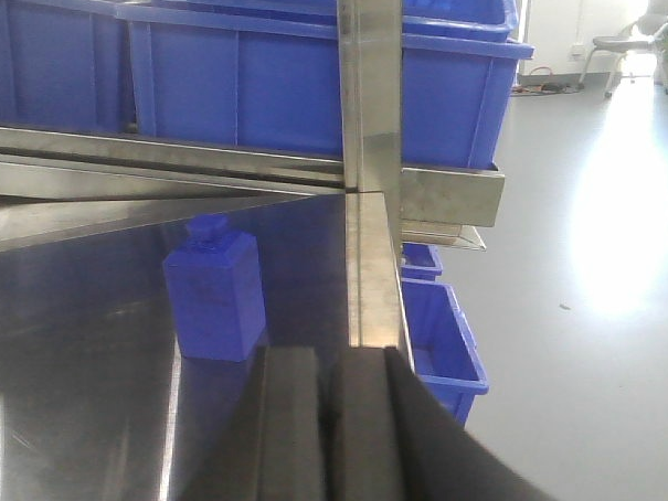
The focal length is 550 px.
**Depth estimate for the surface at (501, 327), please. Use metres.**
That's 1.623 metres.

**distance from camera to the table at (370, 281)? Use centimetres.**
42.2 centimetres or so.

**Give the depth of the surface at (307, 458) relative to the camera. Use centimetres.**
I'd say 8.4 centimetres.

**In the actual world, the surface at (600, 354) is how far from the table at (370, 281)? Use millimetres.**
That's roughly 1300 millimetres.

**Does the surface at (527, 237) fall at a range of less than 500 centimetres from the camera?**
Yes.

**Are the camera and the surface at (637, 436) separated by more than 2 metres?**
No.

